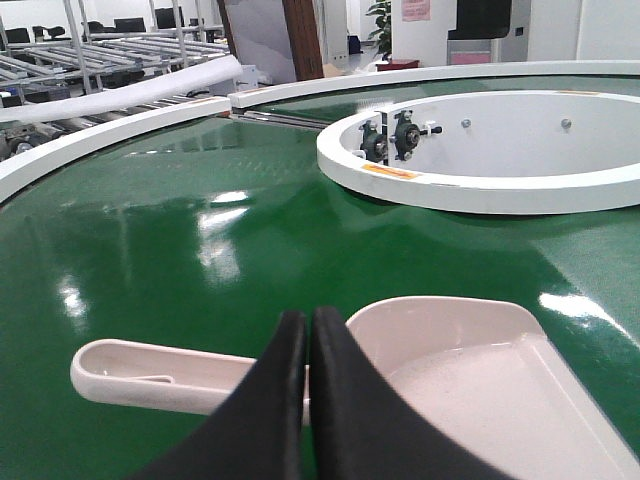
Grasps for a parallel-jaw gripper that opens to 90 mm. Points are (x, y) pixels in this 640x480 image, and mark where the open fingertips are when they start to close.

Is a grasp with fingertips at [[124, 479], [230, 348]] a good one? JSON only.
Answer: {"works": true}

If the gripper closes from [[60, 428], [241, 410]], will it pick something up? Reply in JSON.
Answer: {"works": true}

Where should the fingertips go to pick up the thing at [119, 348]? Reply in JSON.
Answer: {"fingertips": [[75, 444], [257, 367]]}

